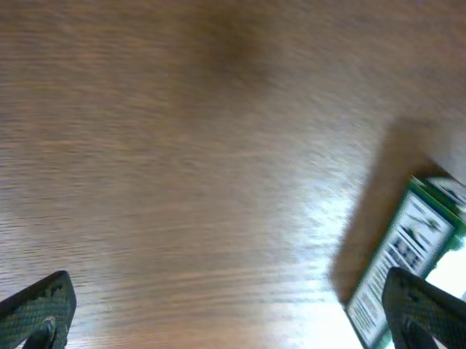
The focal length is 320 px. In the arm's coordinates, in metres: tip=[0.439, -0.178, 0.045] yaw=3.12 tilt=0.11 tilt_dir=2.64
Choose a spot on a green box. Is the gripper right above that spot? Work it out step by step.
Green box: pixel (450, 231)
Spot straight below the gripper: (217, 195)
Offset right in the image: about 0.092 m
Offset up in the image: about -0.003 m
Image right, in the arm's axes = (cos(yaw), sin(yaw)) = (cos(3.12), sin(3.12)) = (-1.000, 0.022)
Image up, in the arm's axes = (-sin(yaw), cos(yaw)) = (-0.022, -1.000)
Move = offset right * image right + offset up * image up = 0.092 * (-1.000, 0.022) + (-0.003) * (-0.022, -1.000) = (-0.092, 0.005) m
Goal = tip + move = (0.439, -0.178) + (-0.092, 0.005) = (0.347, -0.173) m
Length of the move = sqrt((-0.092)^2 + 0.005^2) = 0.092 m
Lined up (within 0.02 m)? 0.092 >= 0.02, so no
